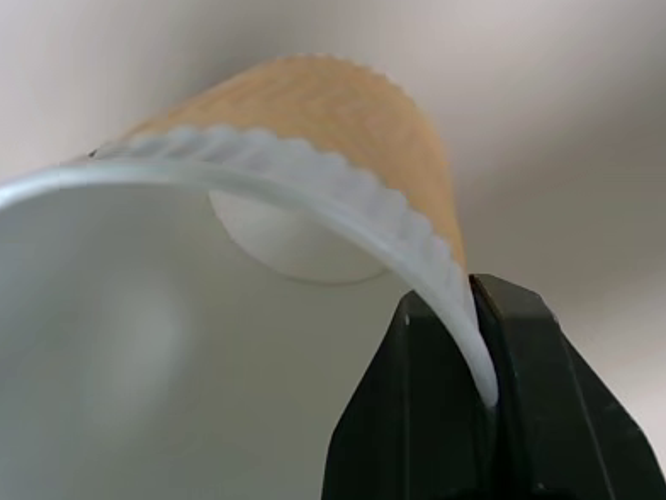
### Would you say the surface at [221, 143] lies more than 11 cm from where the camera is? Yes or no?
no

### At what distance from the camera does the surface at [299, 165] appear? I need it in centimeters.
around 6.3 cm

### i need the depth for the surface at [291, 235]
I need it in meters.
around 0.141 m

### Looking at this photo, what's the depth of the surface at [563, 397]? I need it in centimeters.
around 6.3 cm

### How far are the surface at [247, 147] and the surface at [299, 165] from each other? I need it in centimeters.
around 0.5 cm

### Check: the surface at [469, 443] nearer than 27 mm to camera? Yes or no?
no

